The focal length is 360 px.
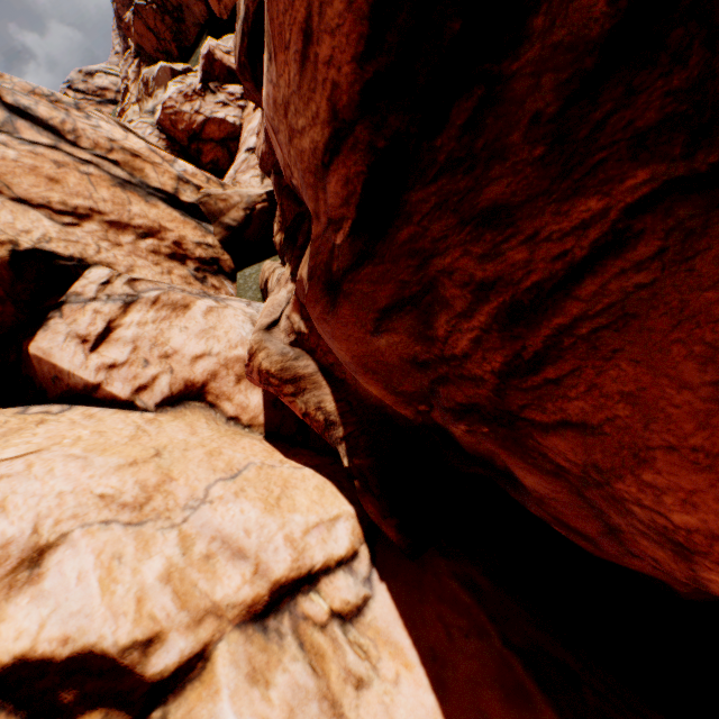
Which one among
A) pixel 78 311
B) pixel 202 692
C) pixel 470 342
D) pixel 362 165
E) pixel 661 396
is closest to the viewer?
pixel 661 396

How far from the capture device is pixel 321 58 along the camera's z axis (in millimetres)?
3615

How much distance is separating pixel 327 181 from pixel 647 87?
10.6 feet

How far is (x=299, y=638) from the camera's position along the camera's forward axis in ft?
19.8

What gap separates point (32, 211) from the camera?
503 inches

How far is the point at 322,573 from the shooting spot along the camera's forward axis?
21.9 feet

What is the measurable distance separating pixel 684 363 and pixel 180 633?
7620 millimetres

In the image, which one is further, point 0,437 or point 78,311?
point 78,311

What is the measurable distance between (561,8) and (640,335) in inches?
106

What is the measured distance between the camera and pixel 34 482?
286 inches

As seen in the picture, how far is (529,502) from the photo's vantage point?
489 centimetres

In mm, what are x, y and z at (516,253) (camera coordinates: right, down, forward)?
(1479, -1002, 3393)

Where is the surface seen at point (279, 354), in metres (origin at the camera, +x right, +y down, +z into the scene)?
(-1.93, -0.12, 8.62)

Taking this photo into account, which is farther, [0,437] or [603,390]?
[0,437]

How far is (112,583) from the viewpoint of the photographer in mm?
6164

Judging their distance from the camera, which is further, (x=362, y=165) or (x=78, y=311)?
(x=78, y=311)

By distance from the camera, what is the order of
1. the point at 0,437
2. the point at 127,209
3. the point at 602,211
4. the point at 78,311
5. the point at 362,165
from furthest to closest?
the point at 127,209 > the point at 78,311 > the point at 0,437 > the point at 362,165 > the point at 602,211

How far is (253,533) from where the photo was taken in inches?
277

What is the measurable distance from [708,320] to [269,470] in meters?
7.93

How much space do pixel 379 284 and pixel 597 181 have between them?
2.52 meters

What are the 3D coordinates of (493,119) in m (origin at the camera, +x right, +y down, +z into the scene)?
(1.35, -2.40, 3.60)

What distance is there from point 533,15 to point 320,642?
28.0 feet

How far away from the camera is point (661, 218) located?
8.91ft
